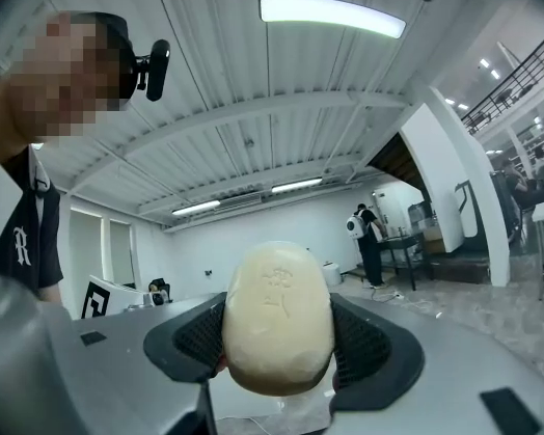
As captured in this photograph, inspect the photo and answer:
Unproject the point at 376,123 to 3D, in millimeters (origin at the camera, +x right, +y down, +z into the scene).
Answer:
(1866, -1712, 2252)

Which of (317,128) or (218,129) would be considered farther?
(317,128)

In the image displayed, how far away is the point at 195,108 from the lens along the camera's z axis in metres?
1.49

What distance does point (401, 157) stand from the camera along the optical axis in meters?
2.81

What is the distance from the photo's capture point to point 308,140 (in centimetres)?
255.8

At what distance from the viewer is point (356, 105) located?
163.7 centimetres

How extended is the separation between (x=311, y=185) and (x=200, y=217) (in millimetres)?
3289

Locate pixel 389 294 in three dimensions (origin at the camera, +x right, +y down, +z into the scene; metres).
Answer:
(1.935, 1.272, 2.056)

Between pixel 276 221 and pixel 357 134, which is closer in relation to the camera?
pixel 357 134

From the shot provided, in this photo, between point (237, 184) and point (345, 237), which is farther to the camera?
point (345, 237)

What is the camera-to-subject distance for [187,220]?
431.0 centimetres

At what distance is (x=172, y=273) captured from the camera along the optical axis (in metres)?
3.96

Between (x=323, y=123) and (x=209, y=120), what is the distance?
5.505 ft

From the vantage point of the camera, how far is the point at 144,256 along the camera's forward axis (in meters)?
3.19

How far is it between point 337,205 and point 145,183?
4.77 m

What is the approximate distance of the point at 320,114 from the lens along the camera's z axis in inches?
78.46

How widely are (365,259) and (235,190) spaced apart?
127.40 inches

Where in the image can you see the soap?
(279, 310)
